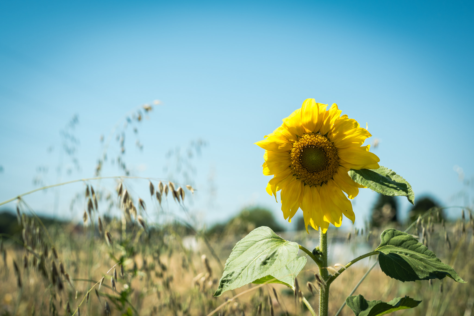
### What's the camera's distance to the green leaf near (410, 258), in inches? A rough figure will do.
Seen from the camera, the green leaf near (410, 258) lies at a depth of 14 in.

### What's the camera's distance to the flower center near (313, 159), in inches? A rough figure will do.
Seen from the camera, the flower center near (313, 159) lies at a depth of 16 in.

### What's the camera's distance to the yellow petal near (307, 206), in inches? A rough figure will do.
Seen from the camera, the yellow petal near (307, 206) lies at a depth of 16 in.

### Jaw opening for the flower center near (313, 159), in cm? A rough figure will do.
A grasp on the flower center near (313, 159) requires a jaw opening of about 6 cm.

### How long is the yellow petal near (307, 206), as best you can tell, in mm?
Measured end to end, the yellow petal near (307, 206) is approximately 60 mm.

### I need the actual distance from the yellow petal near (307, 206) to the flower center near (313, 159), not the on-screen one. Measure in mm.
The distance separating the yellow petal near (307, 206) and the flower center near (313, 159) is roughly 60 mm.

